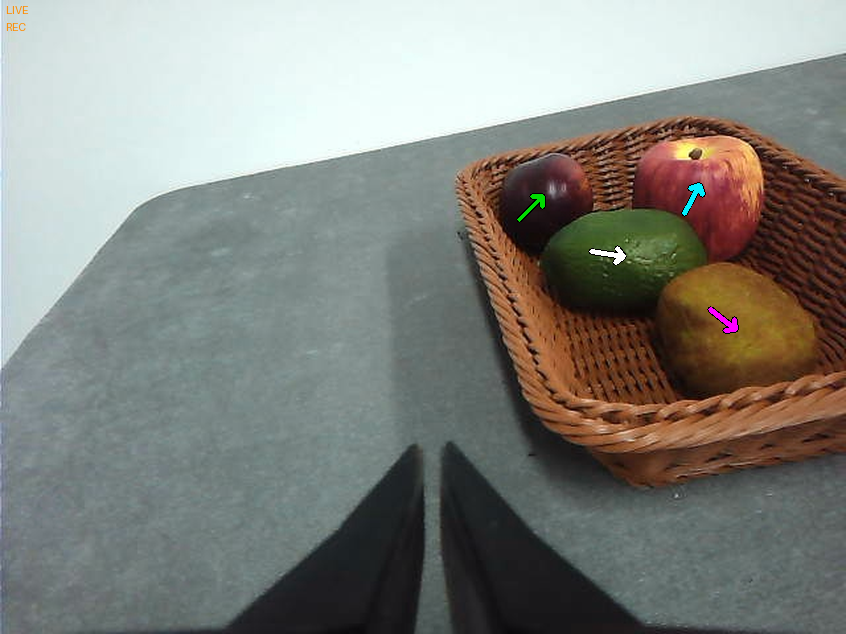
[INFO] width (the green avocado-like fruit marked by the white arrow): 56 mm
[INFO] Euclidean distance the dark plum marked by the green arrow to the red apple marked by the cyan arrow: 92 mm
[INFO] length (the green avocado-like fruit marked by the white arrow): 86 mm
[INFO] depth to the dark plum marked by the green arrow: 380 mm
